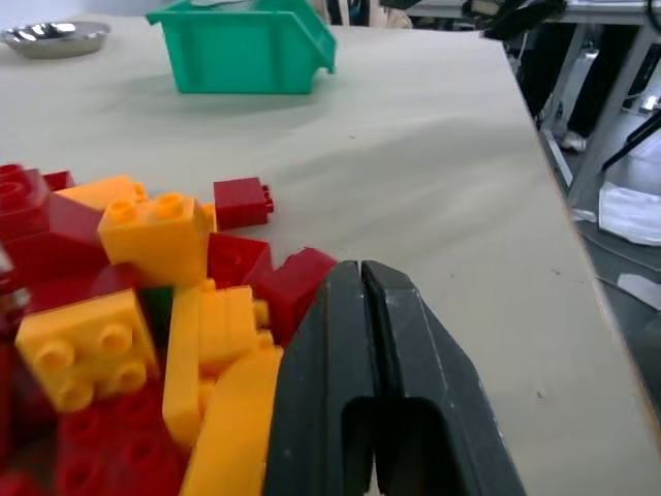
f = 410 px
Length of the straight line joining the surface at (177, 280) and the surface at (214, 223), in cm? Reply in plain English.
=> As the crow flies, the surface at (177, 280) to the surface at (214, 223) is 6 centimeters.
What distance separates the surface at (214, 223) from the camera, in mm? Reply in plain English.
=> The estimated depth of the surface at (214, 223) from the camera is 211 millimeters.
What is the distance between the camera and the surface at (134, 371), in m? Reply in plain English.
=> The surface at (134, 371) has a depth from the camera of 0.13 meters.
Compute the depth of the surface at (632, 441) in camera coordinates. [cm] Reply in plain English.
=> The z-distance from the camera to the surface at (632, 441) is 14 centimeters.
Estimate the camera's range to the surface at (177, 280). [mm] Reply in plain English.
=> The surface at (177, 280) appears at a camera distance of 151 millimeters.
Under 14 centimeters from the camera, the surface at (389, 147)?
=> nope
